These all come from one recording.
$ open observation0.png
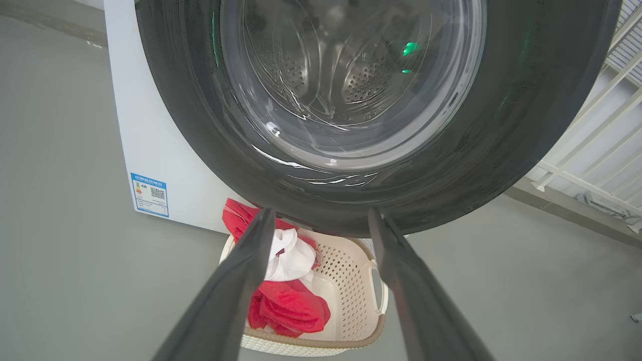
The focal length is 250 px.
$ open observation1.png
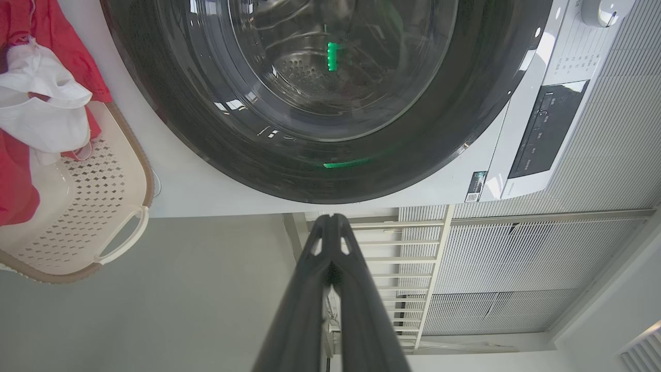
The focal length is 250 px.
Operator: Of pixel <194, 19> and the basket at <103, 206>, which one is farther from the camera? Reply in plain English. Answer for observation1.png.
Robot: Probably the basket at <103, 206>.
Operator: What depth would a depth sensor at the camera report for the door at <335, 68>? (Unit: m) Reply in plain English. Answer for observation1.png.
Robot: Maybe 0.386 meters.
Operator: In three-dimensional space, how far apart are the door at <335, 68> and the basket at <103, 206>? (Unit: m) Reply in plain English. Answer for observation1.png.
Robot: That's roughly 0.470 meters.
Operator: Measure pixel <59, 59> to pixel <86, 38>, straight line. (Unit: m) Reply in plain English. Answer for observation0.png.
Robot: 0.194 meters or so.
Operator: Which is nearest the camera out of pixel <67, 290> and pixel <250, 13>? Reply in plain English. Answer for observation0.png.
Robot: Pixel <250, 13>.
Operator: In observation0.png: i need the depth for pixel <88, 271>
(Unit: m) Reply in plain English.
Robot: Depth: 0.415 meters.
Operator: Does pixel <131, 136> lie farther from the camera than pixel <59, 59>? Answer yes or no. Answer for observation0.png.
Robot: no
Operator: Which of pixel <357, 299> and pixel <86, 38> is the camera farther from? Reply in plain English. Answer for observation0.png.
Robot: Pixel <86, 38> is farther.
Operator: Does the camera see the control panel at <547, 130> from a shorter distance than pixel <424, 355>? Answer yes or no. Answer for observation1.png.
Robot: yes
